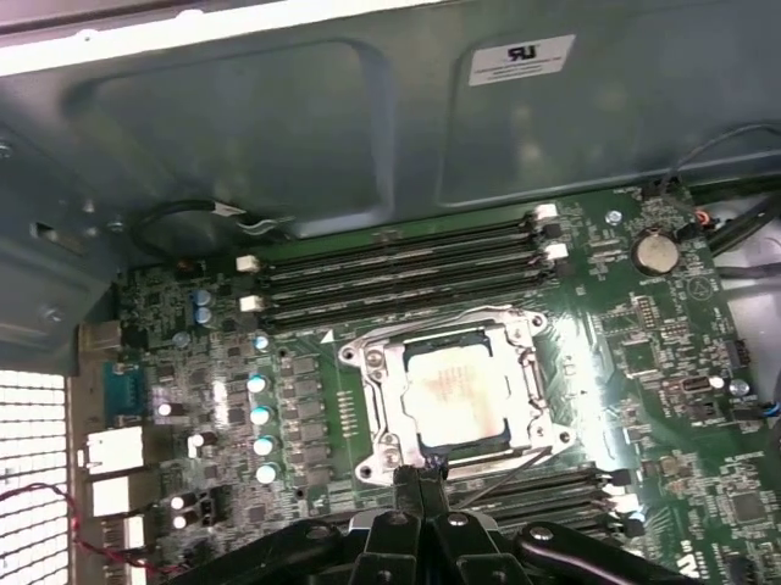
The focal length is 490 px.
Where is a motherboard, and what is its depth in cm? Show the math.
Position in the image: (483, 341)
Edges: (104, 383), (752, 383)
Size in the image = 752 - 104 = 648 px
Real size: about 31.1 cm
Depth = focal length * real size / size in the image = 490 * 31.1 / 648 = 23.5 cm
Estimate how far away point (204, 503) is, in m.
0.218
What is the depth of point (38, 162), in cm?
15.6
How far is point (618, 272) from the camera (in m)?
0.246
